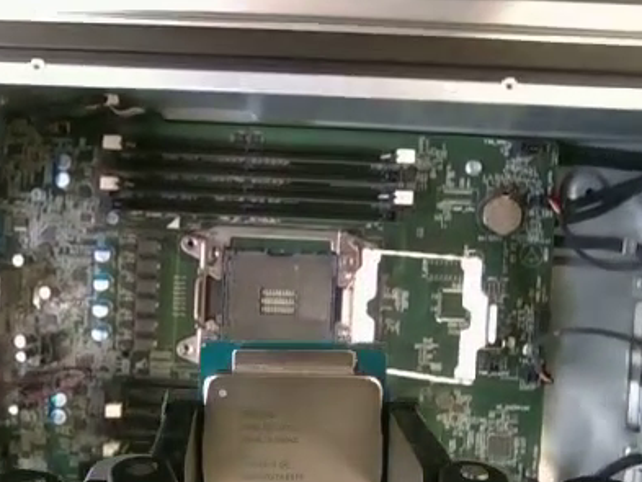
Is the cpu at [293, 456] nearer to the camera than the surface at [72, 110], or the other way round?

From the camera's viewpoint, the closer of the surface at [72, 110] and the cpu at [293, 456] is the cpu at [293, 456].

Less than 200 millimeters from the camera: is that where the green motherboard at [44, 250] is?

No

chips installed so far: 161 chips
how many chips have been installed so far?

161 chips

The cpu at [293, 456] from the hinged load plate at [435, 303], distance?

Measured point to point, the cpu at [293, 456] and the hinged load plate at [435, 303] are 205 millimeters apart.

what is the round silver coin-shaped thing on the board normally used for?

powering the board's clock and settings memory

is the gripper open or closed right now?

it's closed on the chip.

How far from the green motherboard at [44, 250] is the surface at [157, 169]?

The surface at [157, 169] and the green motherboard at [44, 250] sit about 74 millimeters from each other.

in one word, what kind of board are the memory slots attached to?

motherboard

